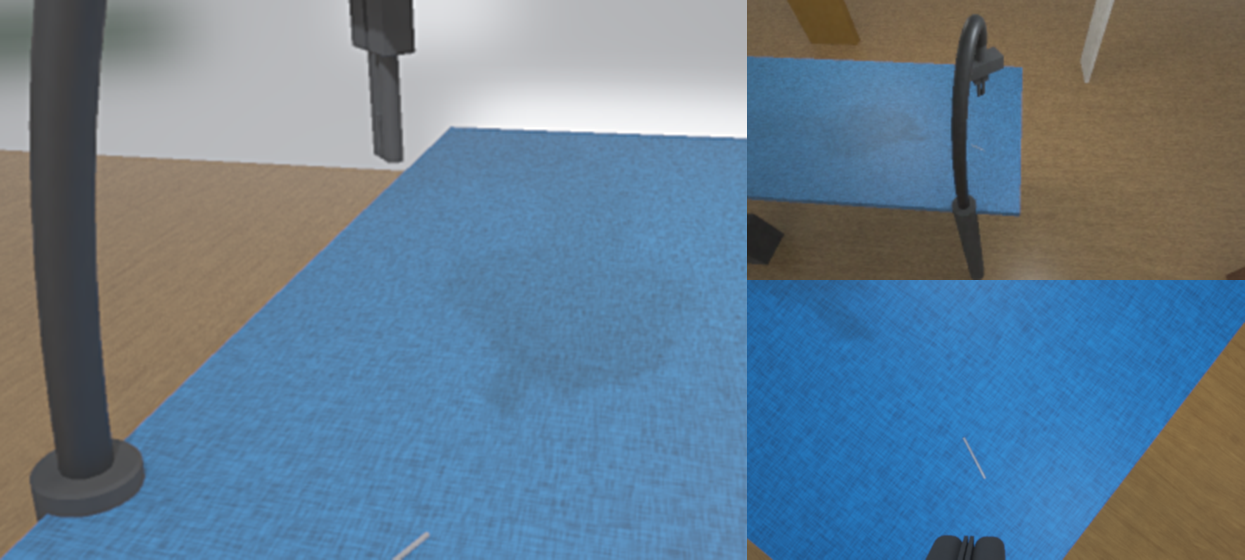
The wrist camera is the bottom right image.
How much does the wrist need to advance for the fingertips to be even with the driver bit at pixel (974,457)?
299 mm

